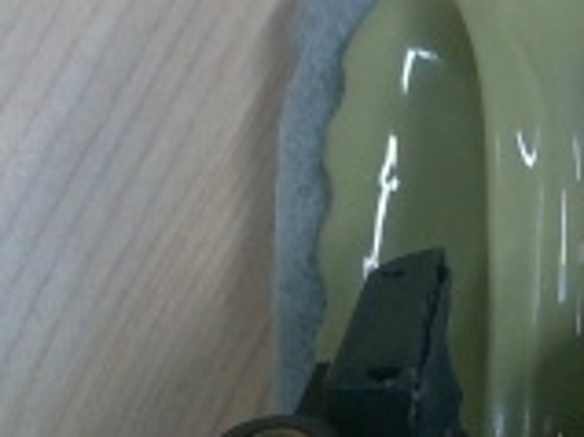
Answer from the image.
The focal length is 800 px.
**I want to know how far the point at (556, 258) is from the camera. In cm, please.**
9.5 cm

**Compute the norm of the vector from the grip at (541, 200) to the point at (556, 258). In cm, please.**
0.8 cm

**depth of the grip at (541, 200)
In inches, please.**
3.7 in

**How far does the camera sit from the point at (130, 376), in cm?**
15.7 cm

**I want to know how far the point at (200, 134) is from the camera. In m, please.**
0.156 m

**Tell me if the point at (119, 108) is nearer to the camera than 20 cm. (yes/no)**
yes

